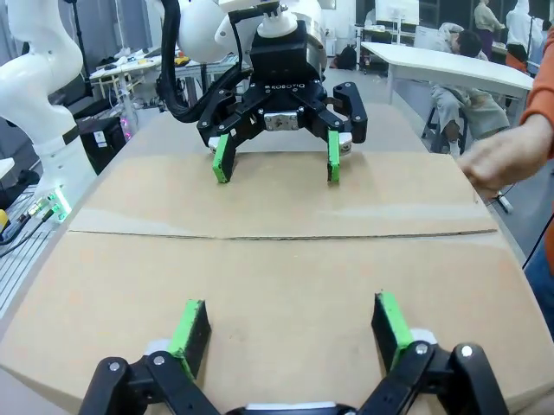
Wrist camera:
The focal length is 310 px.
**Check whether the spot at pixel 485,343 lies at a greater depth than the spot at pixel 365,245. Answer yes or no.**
no

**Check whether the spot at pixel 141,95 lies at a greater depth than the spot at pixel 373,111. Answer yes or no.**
yes

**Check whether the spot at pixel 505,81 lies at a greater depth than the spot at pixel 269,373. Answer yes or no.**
yes

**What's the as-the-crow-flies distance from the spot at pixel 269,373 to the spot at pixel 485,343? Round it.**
approx. 11 cm

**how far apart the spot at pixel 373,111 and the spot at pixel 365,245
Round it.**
approx. 56 cm

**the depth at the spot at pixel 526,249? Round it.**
approx. 137 cm

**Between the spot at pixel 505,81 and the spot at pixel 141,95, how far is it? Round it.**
approx. 231 cm

